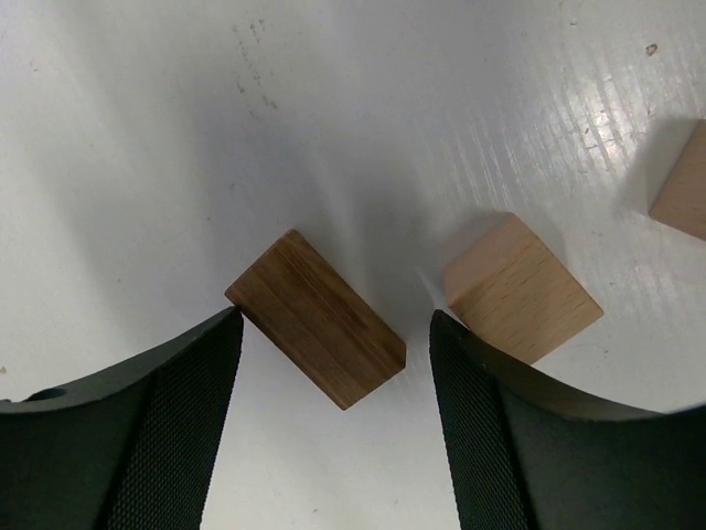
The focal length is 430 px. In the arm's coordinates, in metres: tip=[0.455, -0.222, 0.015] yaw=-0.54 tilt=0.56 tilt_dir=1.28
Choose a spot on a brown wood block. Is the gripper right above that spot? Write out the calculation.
Brown wood block: pixel (317, 318)
Where the gripper would land: (334, 319)
Error right in the picture ≈ -0.003 m
Error up in the picture ≈ 0.004 m
Picture right, in the arm's axes = (cos(yaw), sin(yaw)) = (cos(-0.54), sin(-0.54)) = (0.858, -0.514)
Picture up, in the arm's axes = (-sin(yaw), cos(yaw)) = (0.514, 0.858)
Move = error right × picture right + error up × picture up = -0.003 × (0.858, -0.514) + 0.004 × (0.514, 0.858) = (-0.001, 0.005) m
Target = tip + move = (0.455, -0.222) + (-0.001, 0.005) = (0.454, -0.217) m
Length of the move = √((-0.001)² + 0.005²) = 0.005 m
Lined up (within 0.02 m)? 0.005 < 0.02, so yes
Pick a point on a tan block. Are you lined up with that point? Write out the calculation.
Tan block: pixel (521, 287)
Where the gripper would land: (334, 319)
Error right in the picture ≈ 0.055 m
Error up in the picture ≈ 0.023 m
Picture right, in the arm's axes = (cos(yaw), sin(yaw)) = (cos(-0.54), sin(-0.54)) = (0.858, -0.514)
Picture up, in the arm's axes = (-sin(yaw), cos(yaw)) = (0.514, 0.858)
Move = error right × picture right + error up × picture up = 0.055 × (0.858, -0.514) + 0.023 × (0.514, 0.858) = (0.059, -0.009) m
Target = tip + move = (0.455, -0.222) + (0.059, -0.009) = (0.514, -0.231) m
Length of the move = √(0.059² + (-0.009)²) = 0.060 m
Lined up (within 0.02 m)? 0.060 ≥ 0.02, so no
